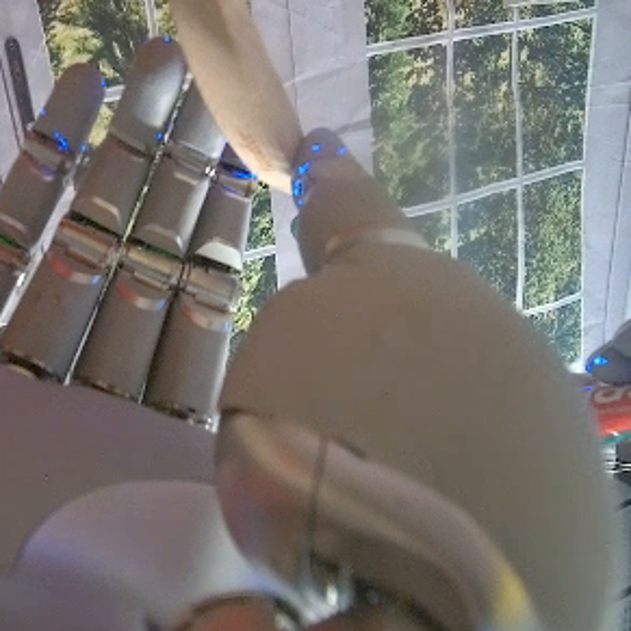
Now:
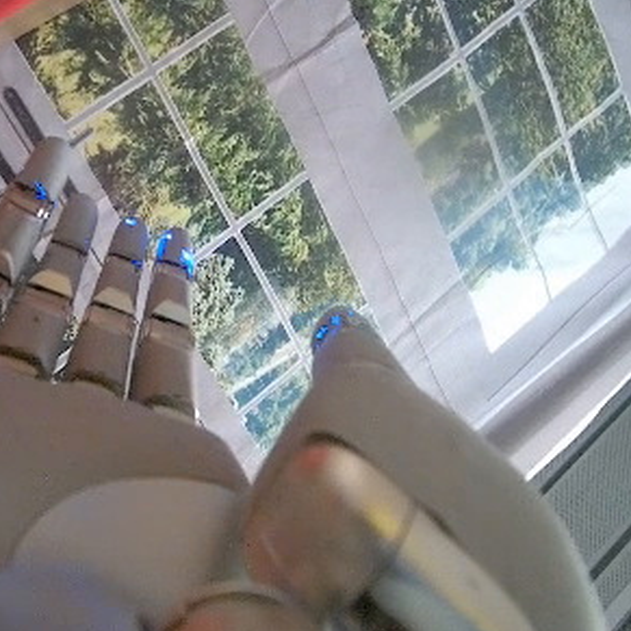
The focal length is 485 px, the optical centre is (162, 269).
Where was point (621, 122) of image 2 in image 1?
[570, 323]
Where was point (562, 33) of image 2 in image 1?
[548, 222]
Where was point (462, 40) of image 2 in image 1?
[460, 188]
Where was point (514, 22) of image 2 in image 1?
[511, 193]
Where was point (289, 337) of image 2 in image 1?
hidden
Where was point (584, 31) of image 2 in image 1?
[567, 228]
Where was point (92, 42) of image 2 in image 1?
[113, 32]
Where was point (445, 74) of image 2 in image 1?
[433, 213]
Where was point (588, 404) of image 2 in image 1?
hidden
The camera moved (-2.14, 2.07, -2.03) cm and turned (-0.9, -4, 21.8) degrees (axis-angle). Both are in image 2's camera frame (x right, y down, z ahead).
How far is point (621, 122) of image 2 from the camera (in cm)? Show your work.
In image 1: (570, 323)
Lens distortion: small, but non-square pixels can throw off triangulation
Depth by eye: about 75.9 cm
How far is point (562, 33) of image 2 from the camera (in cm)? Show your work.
In image 1: (548, 222)
Lens distortion: small, but non-square pixels can throw off triangulation
Depth by eye: about 70.5 cm
